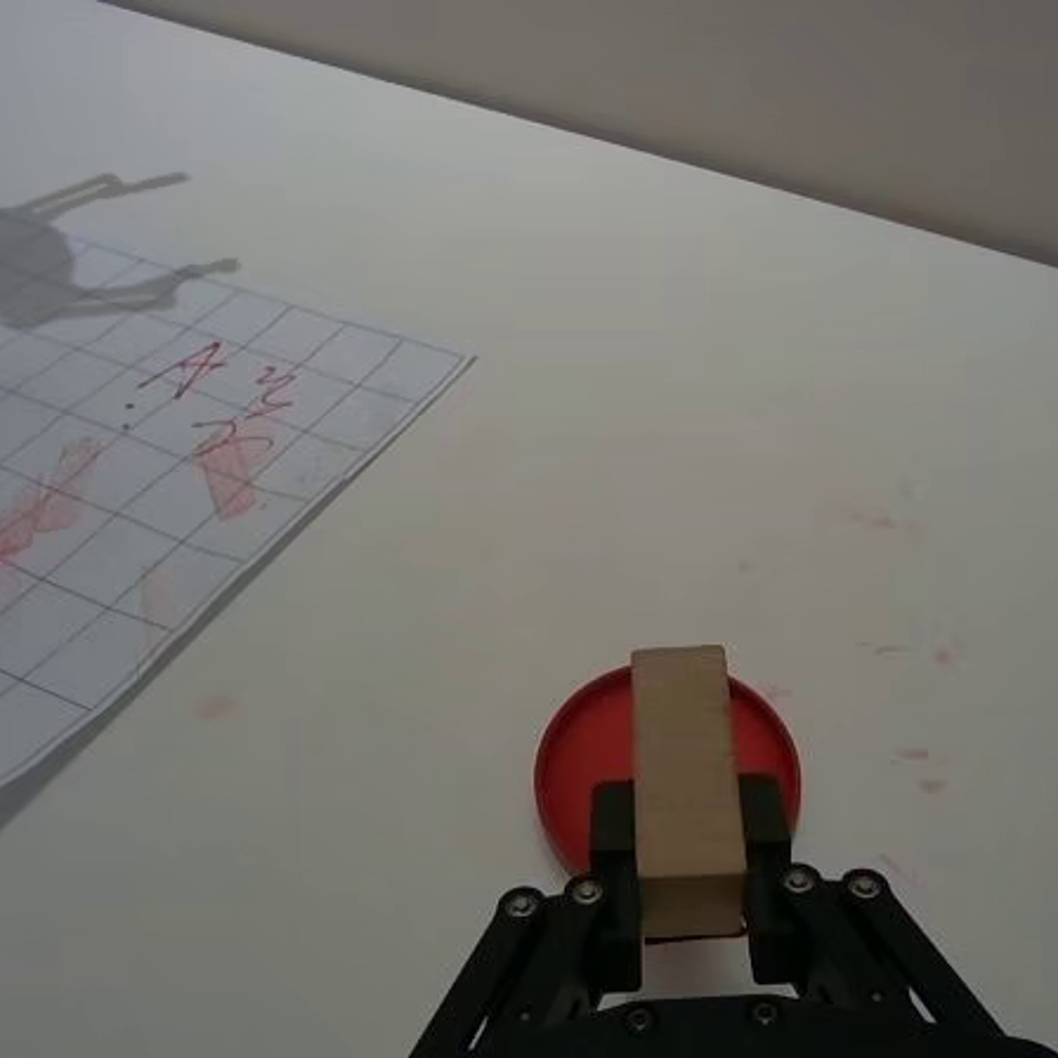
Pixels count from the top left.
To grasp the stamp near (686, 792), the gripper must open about 0.7 inches.
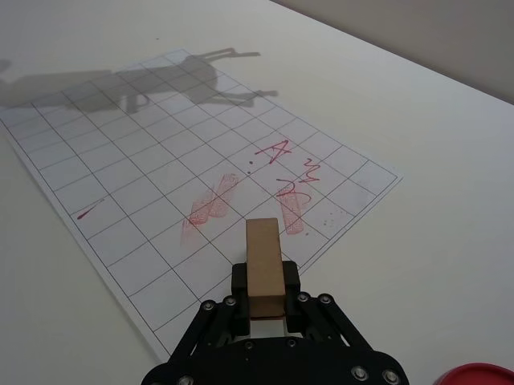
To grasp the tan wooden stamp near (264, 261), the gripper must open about 0.7 inches.
